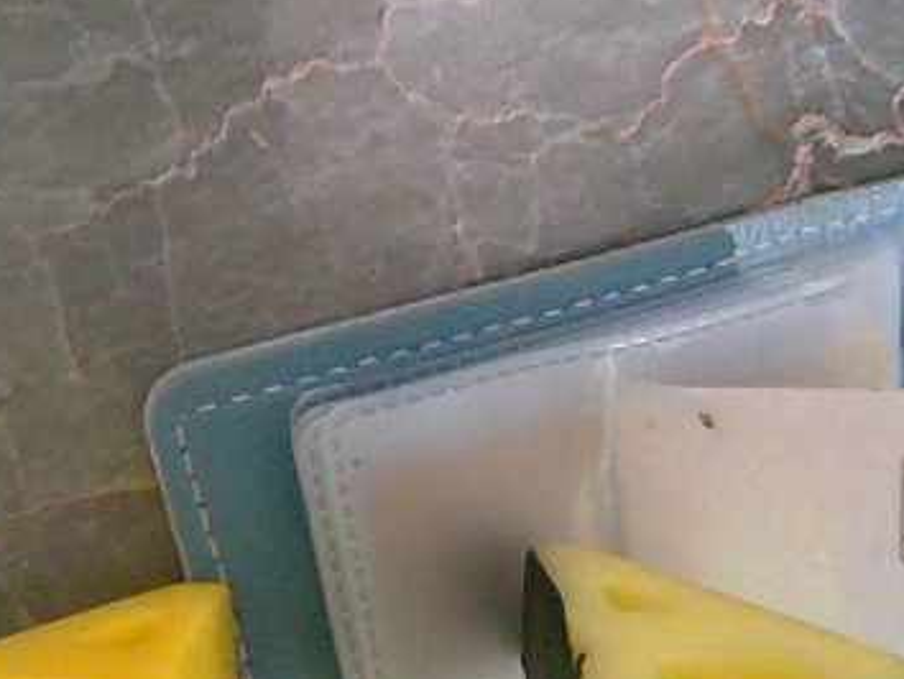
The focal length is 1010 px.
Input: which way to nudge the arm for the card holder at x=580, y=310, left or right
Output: Right
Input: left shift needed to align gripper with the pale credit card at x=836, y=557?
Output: No
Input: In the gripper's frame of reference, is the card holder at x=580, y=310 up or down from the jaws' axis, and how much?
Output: 0.023 m up
